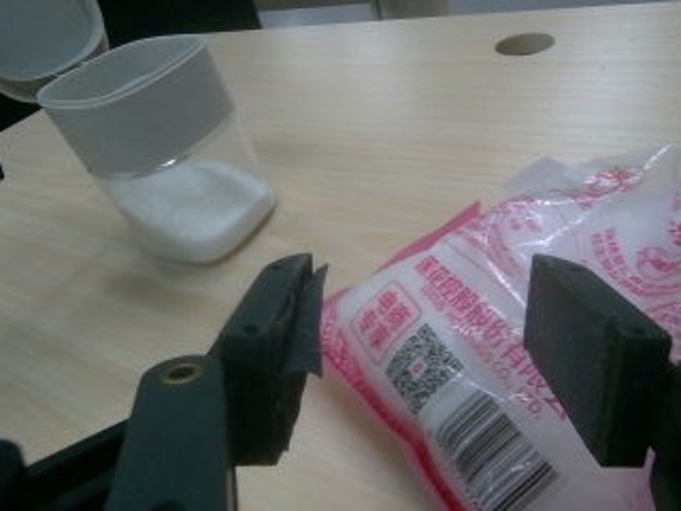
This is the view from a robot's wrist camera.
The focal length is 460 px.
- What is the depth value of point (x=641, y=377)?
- ~6.5 cm
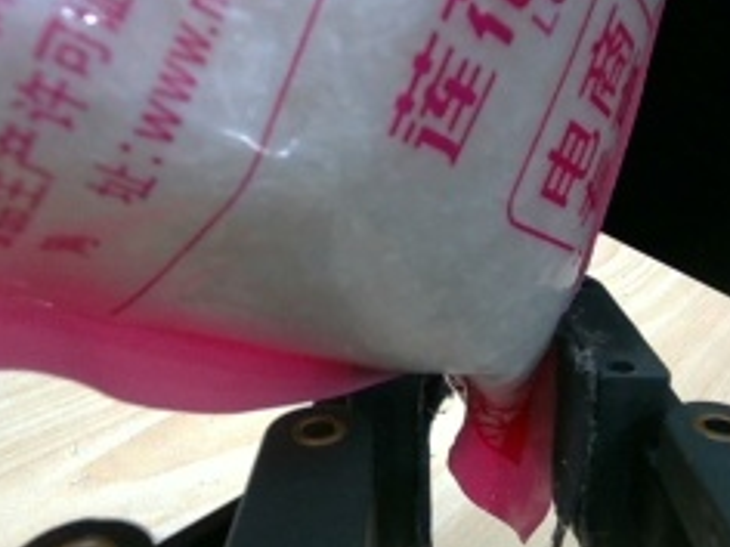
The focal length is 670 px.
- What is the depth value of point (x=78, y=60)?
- ~4.5 cm
